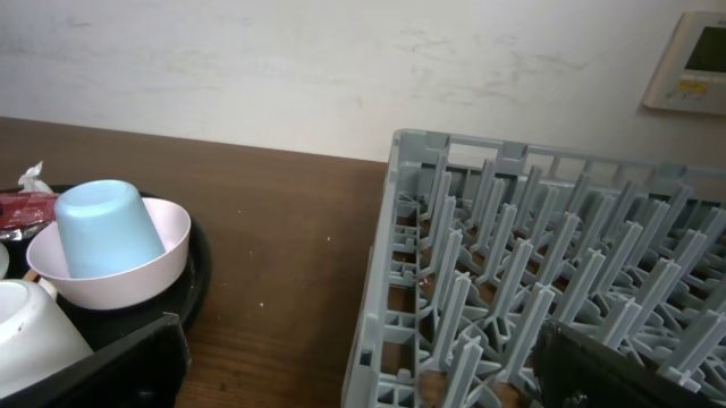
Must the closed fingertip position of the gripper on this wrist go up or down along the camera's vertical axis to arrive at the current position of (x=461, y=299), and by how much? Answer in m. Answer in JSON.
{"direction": "down", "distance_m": 0.028}

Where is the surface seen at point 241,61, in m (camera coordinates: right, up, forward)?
(-0.185, 0.220, 0.571)

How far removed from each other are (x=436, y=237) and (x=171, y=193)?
0.34m

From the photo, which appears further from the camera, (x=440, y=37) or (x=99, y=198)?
(x=440, y=37)

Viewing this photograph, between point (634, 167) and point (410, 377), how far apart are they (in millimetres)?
353

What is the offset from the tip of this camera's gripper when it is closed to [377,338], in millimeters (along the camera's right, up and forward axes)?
(9, -31, 82)

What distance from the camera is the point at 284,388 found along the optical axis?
0.856 ft

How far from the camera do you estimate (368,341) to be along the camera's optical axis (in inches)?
6.84

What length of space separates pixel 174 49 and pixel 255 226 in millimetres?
348

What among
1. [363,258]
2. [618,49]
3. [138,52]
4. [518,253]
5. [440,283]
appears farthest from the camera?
[138,52]

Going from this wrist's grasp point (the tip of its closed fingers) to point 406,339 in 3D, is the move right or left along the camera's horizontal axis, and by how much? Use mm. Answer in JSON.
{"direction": "right", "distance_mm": 37}

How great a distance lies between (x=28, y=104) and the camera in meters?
0.65

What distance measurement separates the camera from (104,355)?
0.07m

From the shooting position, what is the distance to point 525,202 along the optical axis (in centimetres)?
43.7

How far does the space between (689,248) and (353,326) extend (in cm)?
33.4

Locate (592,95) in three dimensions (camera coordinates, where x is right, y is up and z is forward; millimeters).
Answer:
(336, 155, 527)

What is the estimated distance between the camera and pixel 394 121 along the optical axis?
58.5 centimetres

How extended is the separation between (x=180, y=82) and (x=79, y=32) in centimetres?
17.2

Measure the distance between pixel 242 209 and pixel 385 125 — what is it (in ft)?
0.86

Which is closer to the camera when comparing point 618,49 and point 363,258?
point 363,258

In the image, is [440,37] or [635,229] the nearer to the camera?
[635,229]

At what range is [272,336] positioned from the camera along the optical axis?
299 mm

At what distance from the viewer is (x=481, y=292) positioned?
1.128 ft

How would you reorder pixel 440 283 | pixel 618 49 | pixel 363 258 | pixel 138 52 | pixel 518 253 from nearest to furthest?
pixel 518 253, pixel 440 283, pixel 363 258, pixel 618 49, pixel 138 52

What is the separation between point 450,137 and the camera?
455 millimetres

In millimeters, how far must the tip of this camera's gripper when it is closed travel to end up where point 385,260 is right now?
130

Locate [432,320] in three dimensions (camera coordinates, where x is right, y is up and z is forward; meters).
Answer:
(0.060, -0.097, 0.303)
